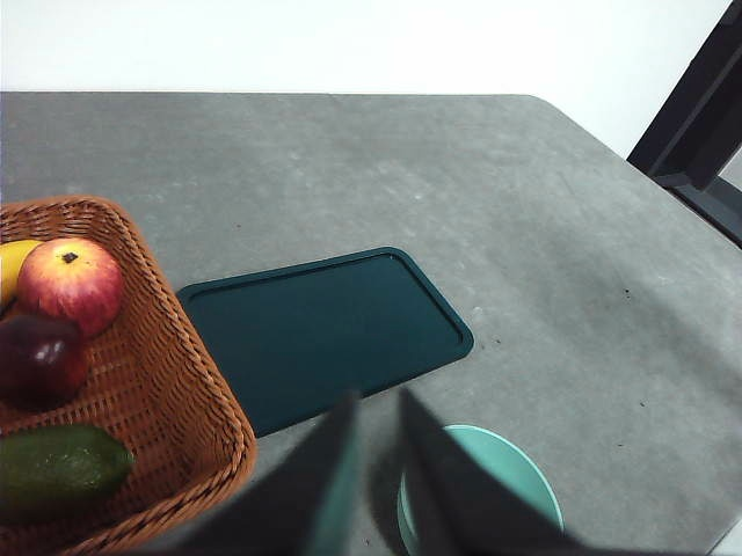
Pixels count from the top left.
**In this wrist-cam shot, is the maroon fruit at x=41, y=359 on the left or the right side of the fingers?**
Left.

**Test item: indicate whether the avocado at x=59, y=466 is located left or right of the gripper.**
Left.

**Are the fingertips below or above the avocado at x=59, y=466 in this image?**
Above.

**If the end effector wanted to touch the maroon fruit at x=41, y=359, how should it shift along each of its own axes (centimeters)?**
21.5cm to the left, 9.4cm down and 18.9cm forward.

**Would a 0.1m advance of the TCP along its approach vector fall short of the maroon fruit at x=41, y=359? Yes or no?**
Yes.

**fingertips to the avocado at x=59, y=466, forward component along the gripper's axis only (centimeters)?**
13.5cm.

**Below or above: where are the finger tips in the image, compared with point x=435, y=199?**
Below.

